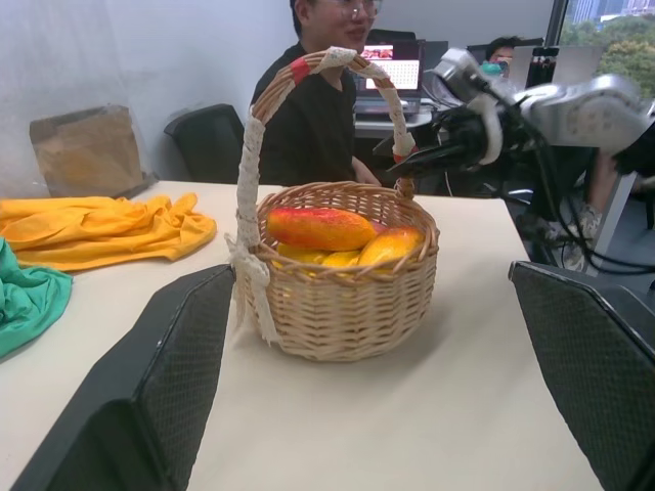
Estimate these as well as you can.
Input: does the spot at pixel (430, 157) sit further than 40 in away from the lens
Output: No.
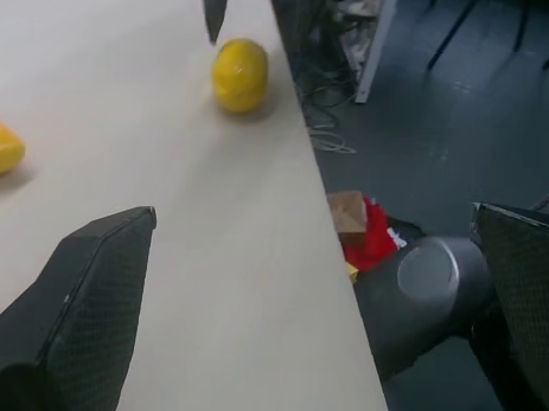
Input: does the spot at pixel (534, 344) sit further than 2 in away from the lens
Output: Yes.
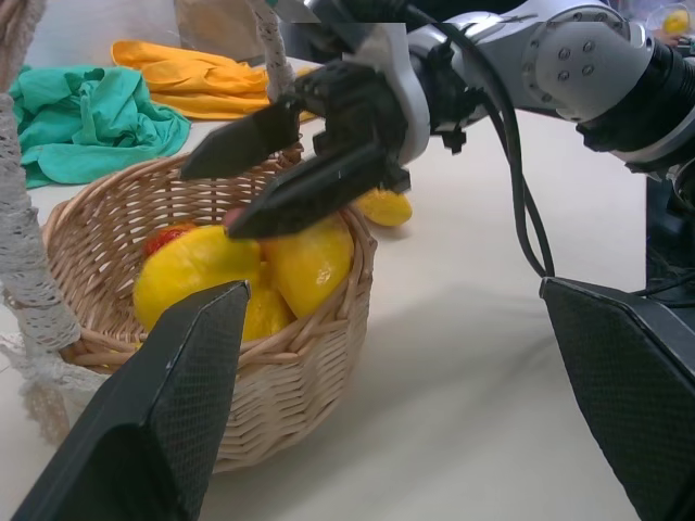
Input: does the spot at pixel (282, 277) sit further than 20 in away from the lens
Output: No.
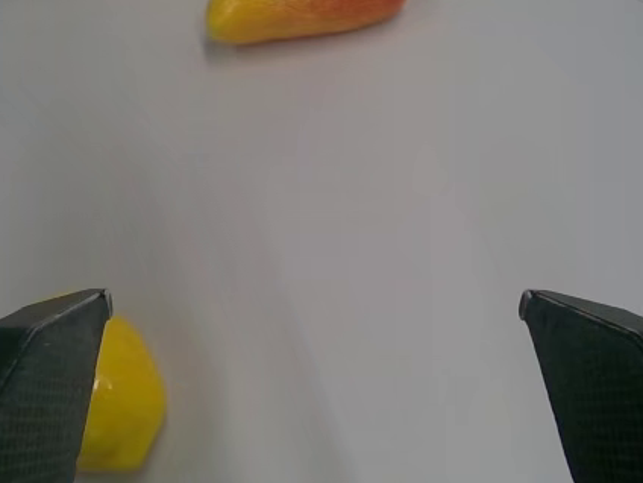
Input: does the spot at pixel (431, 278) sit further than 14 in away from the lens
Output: No.
